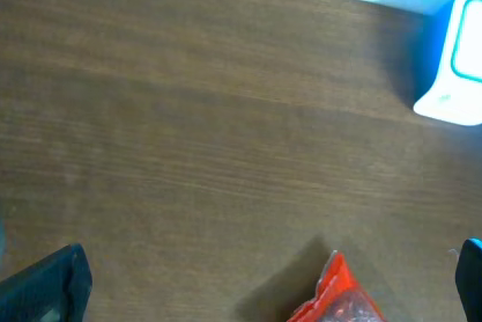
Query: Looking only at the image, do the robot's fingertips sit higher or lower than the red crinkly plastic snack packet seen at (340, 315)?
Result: The robot's fingertips are higher in the image.
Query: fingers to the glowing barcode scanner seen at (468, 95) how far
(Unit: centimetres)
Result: I'd put it at 35.9cm.
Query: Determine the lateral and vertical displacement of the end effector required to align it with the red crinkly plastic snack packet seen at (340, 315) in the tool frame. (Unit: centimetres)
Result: You'd move 5.6cm to the right and 21.8cm down.
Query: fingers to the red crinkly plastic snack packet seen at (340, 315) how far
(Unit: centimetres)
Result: I'd put it at 27.3cm.
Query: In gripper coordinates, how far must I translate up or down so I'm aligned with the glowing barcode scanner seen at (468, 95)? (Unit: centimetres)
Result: It's 6.5cm down in the gripper's frame.
